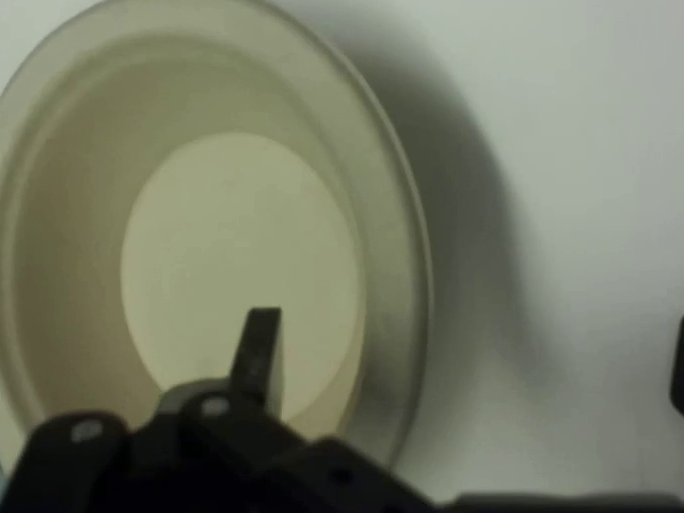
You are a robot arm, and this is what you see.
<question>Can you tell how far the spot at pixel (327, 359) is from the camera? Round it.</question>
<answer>The camera is 20 centimetres from the spot at pixel (327, 359).</answer>
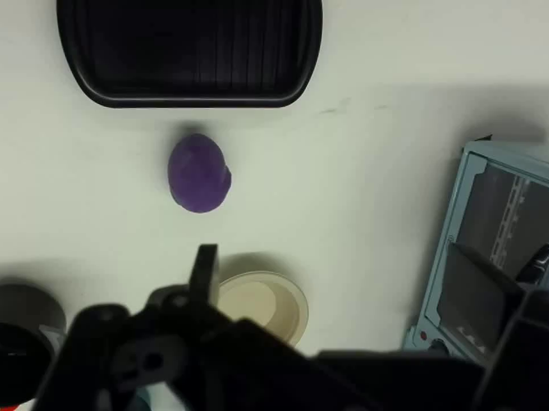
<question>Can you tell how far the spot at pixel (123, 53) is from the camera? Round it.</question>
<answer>The camera is 41 centimetres from the spot at pixel (123, 53).</answer>
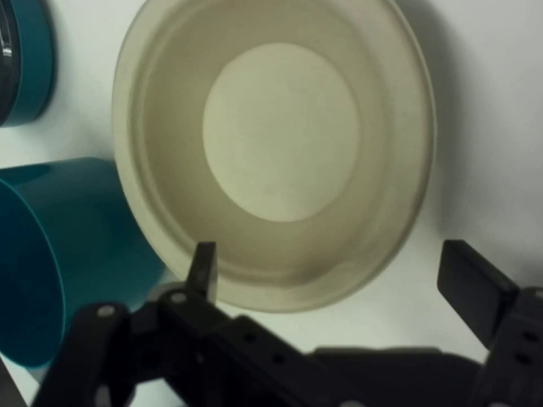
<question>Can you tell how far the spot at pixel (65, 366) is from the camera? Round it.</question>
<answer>The camera is 9 centimetres from the spot at pixel (65, 366).</answer>
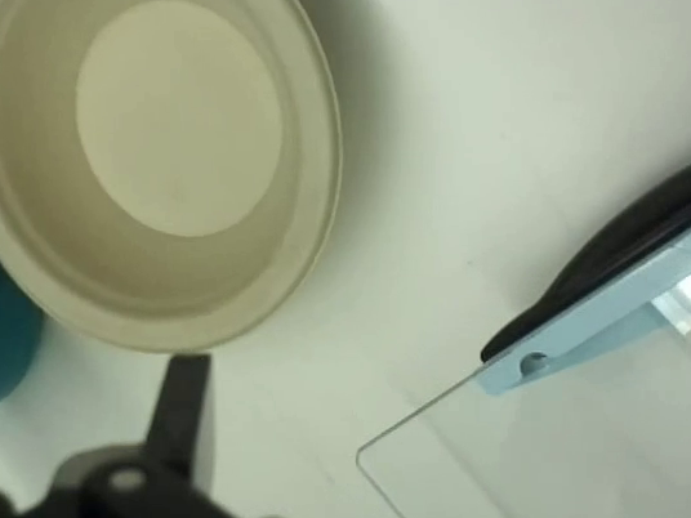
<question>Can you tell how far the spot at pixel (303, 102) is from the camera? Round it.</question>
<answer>The camera is 29 centimetres from the spot at pixel (303, 102).</answer>
